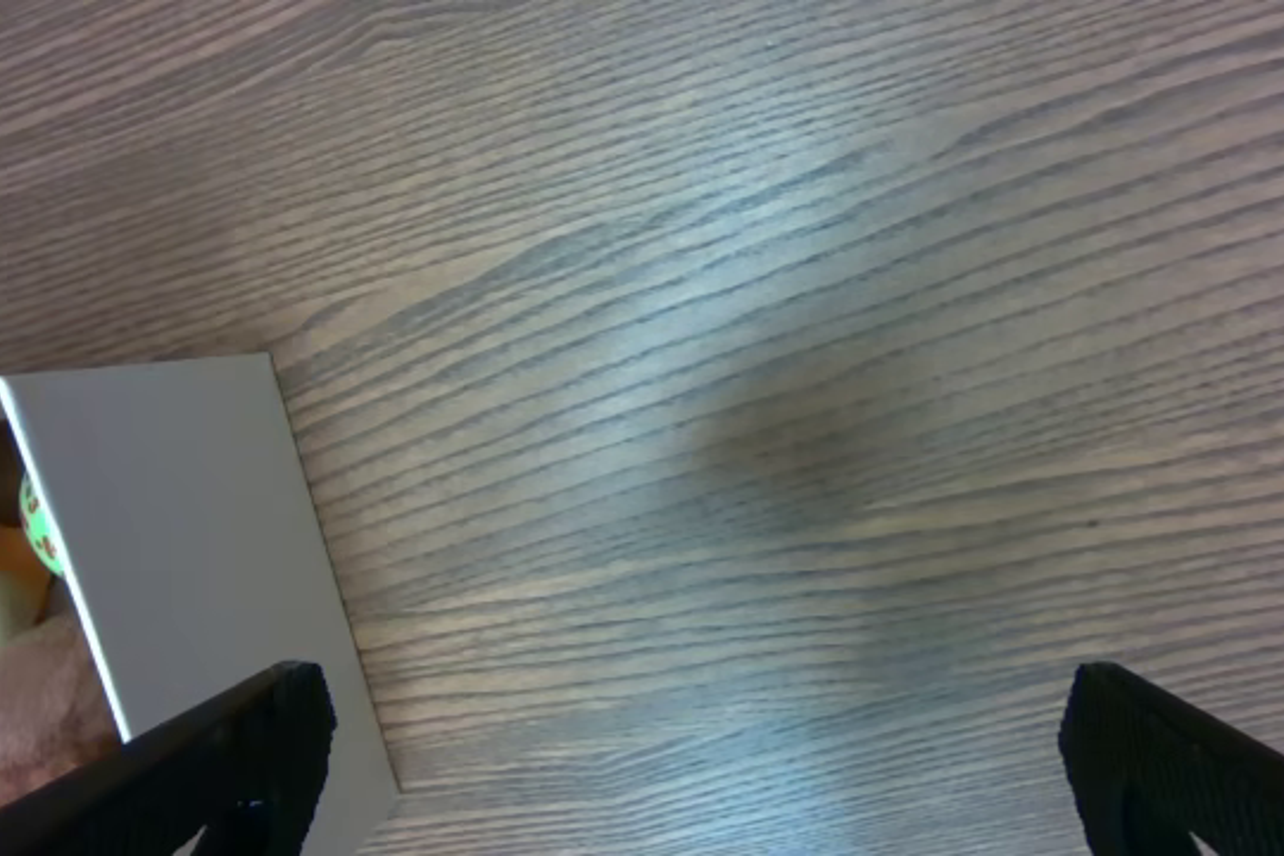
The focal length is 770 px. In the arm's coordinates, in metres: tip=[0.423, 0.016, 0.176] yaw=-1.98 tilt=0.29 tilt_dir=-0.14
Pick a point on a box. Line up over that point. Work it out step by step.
Box: at (155, 443)
Spot straight below the gripper: (729, 448)
Offset right in the image ≈ -0.168 m
Offset up in the image ≈ 0.008 m
Image right, in the arm's axes = (cos(yaw), sin(yaw)) = (cos(-1.98), sin(-1.98)) = (-0.398, -0.917)
Image up, in the arm's axes = (-sin(yaw), cos(yaw)) = (0.917, -0.398)
Move = offset right * image right + offset up * image up = -0.168 * (-0.398, -0.917) + 0.008 * (0.917, -0.398) = (0.074, 0.151) m
Target = tip + move = (0.423, 0.016) + (0.074, 0.151) = (0.497, 0.167) m
Distance to move = sqrt(0.074^2 + 0.151^2) = 0.168 m
Lined up already (within 0.02 m)? 0.168 >= 0.02, so no
